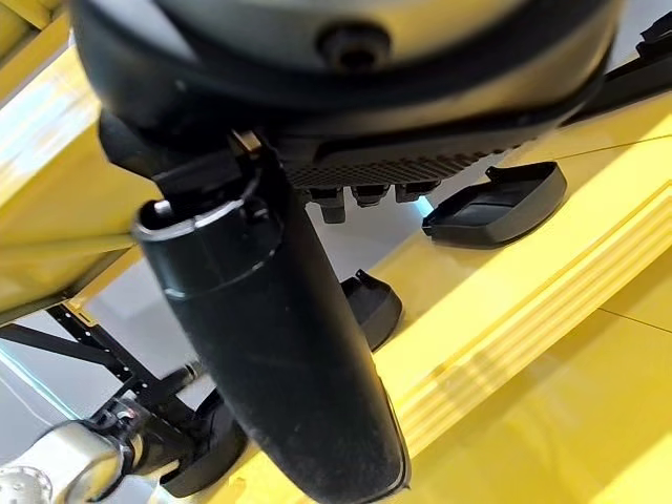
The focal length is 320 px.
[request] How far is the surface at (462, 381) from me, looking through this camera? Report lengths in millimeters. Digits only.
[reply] 299
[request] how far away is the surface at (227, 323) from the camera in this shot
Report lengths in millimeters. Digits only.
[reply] 61
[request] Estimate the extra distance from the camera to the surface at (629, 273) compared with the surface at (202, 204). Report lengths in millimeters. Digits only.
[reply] 243
